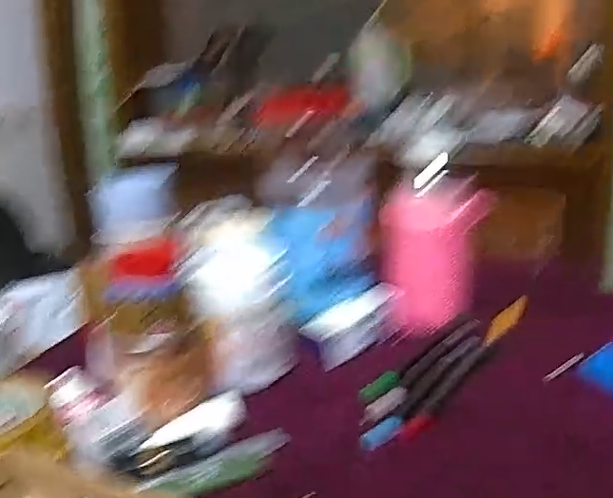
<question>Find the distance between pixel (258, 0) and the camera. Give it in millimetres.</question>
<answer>About 1472 millimetres.</answer>
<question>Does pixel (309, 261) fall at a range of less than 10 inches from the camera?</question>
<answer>no</answer>
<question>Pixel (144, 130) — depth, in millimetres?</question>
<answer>The depth is 1488 millimetres.</answer>
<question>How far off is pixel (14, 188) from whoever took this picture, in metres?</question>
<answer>1.710 metres or so.</answer>
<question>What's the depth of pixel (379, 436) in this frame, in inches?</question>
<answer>15.8 inches from the camera.</answer>
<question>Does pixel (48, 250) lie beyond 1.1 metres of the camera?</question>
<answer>yes</answer>
